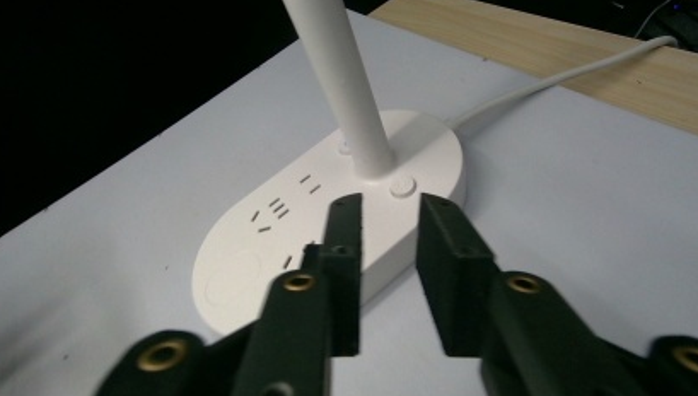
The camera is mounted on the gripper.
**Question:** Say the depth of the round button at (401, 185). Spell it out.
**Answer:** twenty-one centimetres

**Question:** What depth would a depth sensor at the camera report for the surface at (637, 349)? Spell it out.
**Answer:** sixteen centimetres

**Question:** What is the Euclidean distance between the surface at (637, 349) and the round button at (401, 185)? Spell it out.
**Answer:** thirteen centimetres

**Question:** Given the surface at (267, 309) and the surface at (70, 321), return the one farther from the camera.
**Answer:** the surface at (70, 321)

